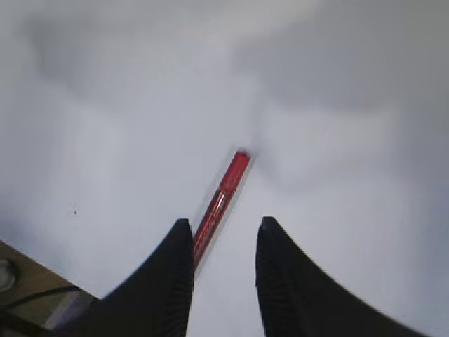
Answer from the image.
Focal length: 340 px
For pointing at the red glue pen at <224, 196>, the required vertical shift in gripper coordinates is down.
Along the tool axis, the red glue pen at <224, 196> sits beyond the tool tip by 14.5 centimeters.
